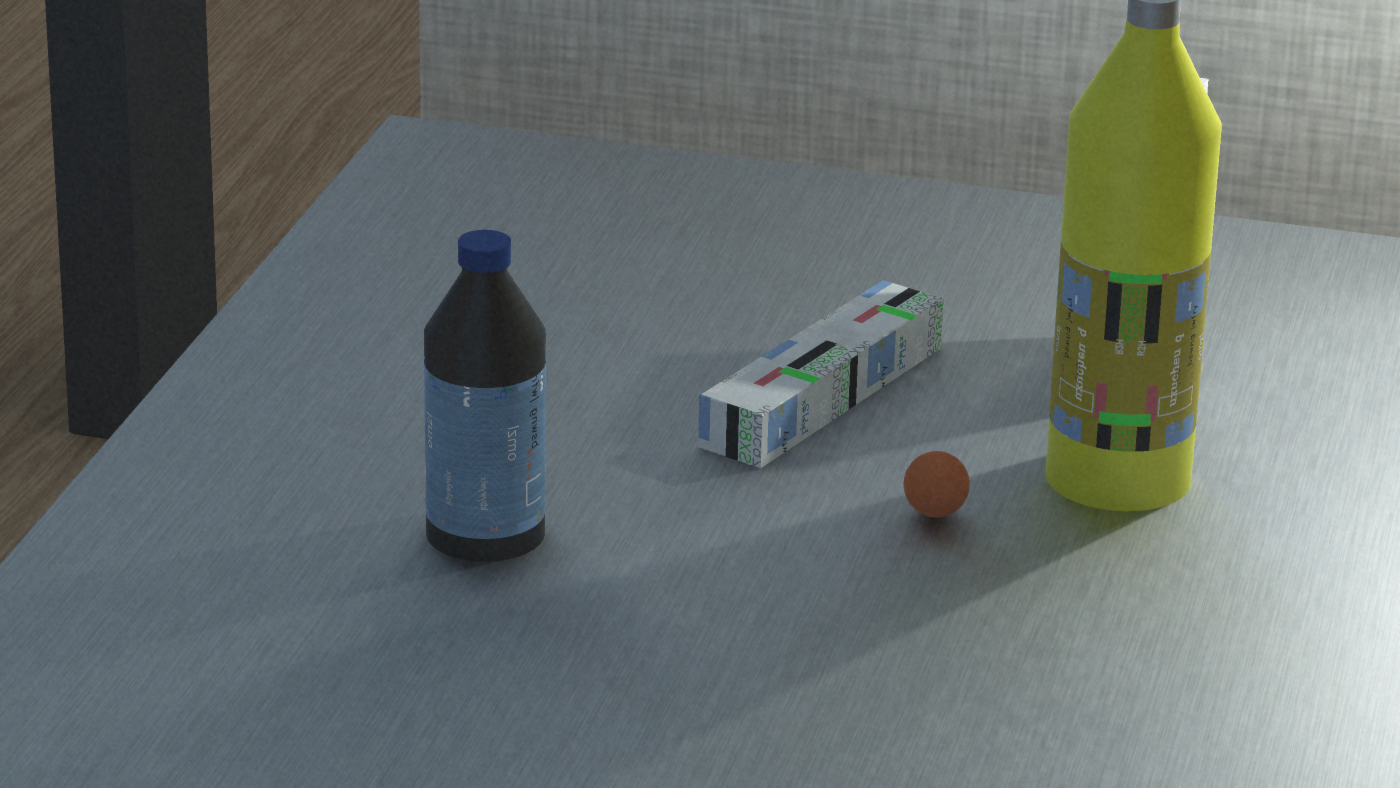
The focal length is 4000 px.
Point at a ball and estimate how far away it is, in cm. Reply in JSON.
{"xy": [936, 484], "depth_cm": 234.4}
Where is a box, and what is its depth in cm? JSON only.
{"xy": [819, 373], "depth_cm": 245.4}
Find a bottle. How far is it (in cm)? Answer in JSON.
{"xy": [1133, 272], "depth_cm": 231.0}
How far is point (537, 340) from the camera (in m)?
2.268
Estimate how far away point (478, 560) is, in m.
2.308
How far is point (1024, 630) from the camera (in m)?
2.250
